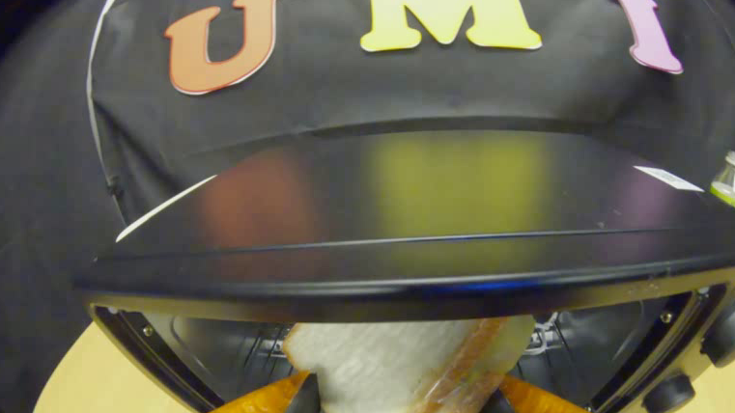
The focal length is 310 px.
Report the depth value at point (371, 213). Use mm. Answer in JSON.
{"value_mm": 109}
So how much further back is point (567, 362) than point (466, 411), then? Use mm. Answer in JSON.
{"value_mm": 47}
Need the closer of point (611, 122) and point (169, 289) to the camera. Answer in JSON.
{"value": "point (169, 289)"}
